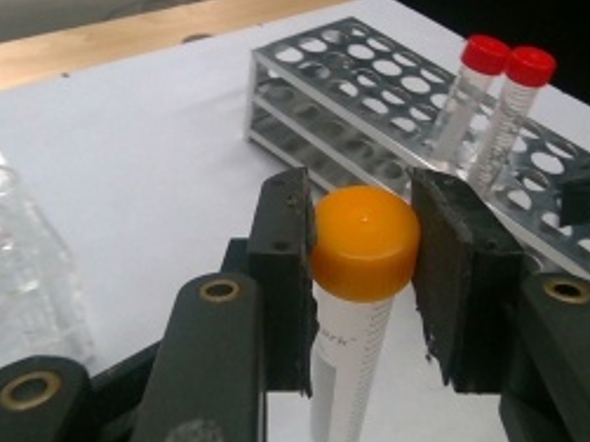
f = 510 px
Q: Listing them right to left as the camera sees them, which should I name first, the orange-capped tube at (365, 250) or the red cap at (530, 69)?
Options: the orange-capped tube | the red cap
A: the red cap
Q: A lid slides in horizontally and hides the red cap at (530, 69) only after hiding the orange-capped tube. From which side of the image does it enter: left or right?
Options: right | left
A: left
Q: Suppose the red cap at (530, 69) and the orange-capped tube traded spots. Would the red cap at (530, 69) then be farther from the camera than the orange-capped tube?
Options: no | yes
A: no
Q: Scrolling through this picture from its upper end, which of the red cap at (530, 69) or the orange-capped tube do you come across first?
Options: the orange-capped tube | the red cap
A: the red cap
